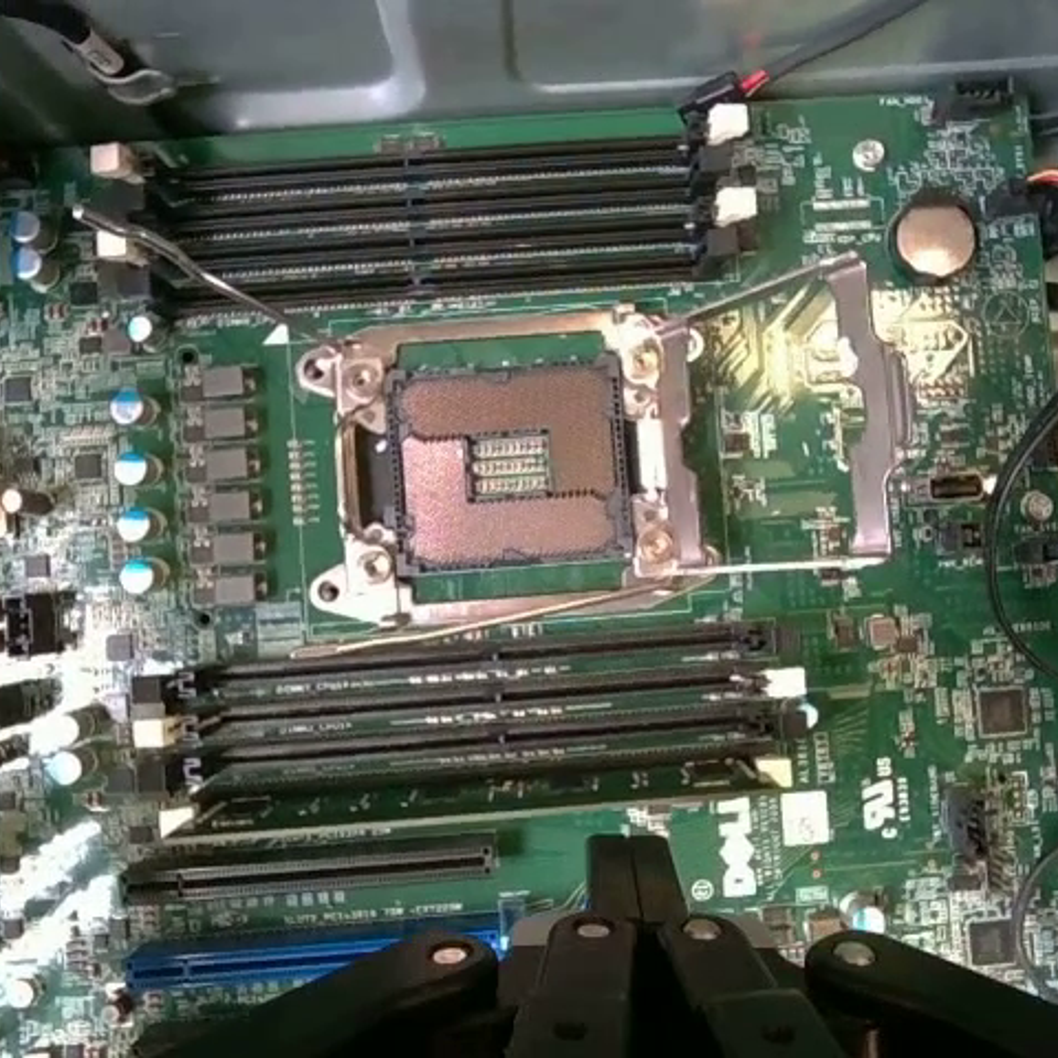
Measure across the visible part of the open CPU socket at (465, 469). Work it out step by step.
True span ≈ 8.5 cm
Endpoints: (338, 479), (683, 452)
Span in the image = √((683 − 338)² + (479 − 452)²) = 346 px
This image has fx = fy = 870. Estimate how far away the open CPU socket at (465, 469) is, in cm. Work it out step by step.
Depth = focal length × true span / span in the image = 870 × 8.5 / 346 = 21.4 cm
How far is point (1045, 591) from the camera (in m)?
0.222
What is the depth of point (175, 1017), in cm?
21.5
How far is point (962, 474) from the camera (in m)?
0.210
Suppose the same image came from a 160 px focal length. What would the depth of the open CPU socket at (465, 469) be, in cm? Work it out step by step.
Depth = focal length × true span / span in the image = 160 × 8.5 / 346 = 3.9 cm
